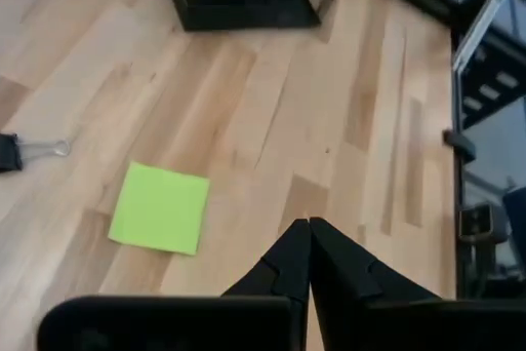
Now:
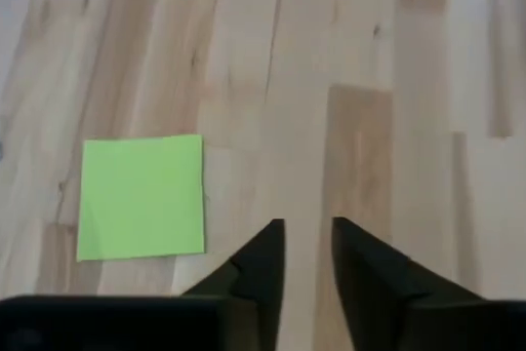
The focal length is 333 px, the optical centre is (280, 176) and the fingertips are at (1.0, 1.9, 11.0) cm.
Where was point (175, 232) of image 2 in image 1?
[178, 236]
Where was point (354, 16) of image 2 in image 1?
[316, 138]
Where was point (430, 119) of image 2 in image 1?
[348, 213]
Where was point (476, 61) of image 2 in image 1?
[379, 186]
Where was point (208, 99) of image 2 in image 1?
[219, 160]
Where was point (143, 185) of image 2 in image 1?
[164, 201]
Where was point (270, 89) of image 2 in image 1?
[258, 166]
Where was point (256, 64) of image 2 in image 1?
[253, 148]
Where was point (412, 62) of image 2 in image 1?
[344, 175]
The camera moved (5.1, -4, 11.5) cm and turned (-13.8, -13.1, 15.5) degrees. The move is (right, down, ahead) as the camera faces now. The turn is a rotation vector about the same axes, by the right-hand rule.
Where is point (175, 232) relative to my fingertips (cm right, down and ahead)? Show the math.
Same point in image 1: (178, 236)
Lens distortion: small
Without the rotation = (178, 236) rotated by (13.8, 13.1, -15.5) degrees = (266, 169)
Parallax in x = 266 - 175 = 91 px
Pixels from centre = 266 - 280 = -14 px
Depth = (focal length × move right - pixels from centre × move ahead) / parallax = (333 × 5.1 - (-14) × 11.5) / 91 = (1698.3 - (-161)) / 91 = 1859.3 / 91 = 20.4 cm
Right of the camera = (x - centre x) × depth / focal length = (175 - 280) × 20.4 / 333 = -6.4 cm
Down from the camera = (y - centre y) × depth / focal length = (232 - 176) × 20.4 / 333 = 3.4 cm
Offset = (right, down, depth) - fingertips = (-6.4, 3.4, 20.4) - (1.0, 1.9, 11.0) = (-7.4, 1.5, 9.4) cm
Between the fingers? no
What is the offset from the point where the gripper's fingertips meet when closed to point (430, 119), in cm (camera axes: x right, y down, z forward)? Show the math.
Same point in image 1: (348, 213)
Lens distortion: small
Without the rotation = (348, 213) rotated by (13.8, 13.1, -15.5) degrees = (430, 100)
Parallax in y = 100 - 119 = -19 px
Pixels from centre = 100 - 176 = -76 px
Depth = (focal length × move down - pixels from centre × move ahead) / parallax = (333 × (-4) - (-76) × 11.5) / (-19) = (-1332 - (-874)) / (-19) = -458 / (-19) = 24.1 cm
Right of the camera = (x - centre x) × depth / focal length = (430 - 280) × 24.1 / 333 = 10.9 cm
Down from the camera = (y - centre y) × depth / focal length = (119 - 176) × 24.1 / 333 = -4.1 cm
Offset = (right, down, depth) - fingertips = (10.9, -4.1, 24.1) - (1.0, 1.9, 11.0) = (9.9, -6.0, 13.1) cm
Between the fingers? no
